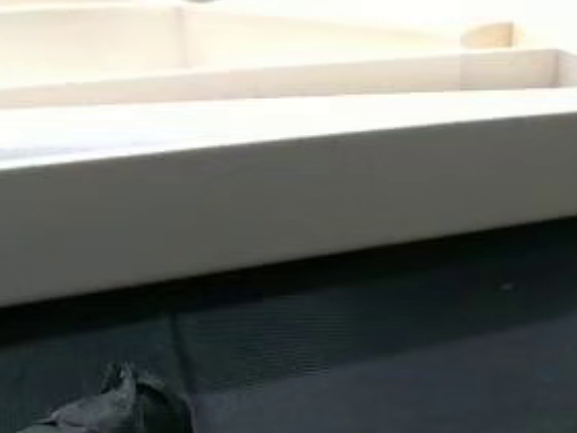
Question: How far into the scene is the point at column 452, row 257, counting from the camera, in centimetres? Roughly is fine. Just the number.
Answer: 22

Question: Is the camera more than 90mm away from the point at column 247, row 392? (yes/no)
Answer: Yes

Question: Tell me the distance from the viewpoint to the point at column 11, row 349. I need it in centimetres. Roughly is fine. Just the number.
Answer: 19

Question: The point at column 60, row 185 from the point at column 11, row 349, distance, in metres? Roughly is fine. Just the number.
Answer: 0.04

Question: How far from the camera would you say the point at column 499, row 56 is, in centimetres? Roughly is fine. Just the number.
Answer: 27

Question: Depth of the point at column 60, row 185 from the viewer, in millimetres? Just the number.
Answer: 190

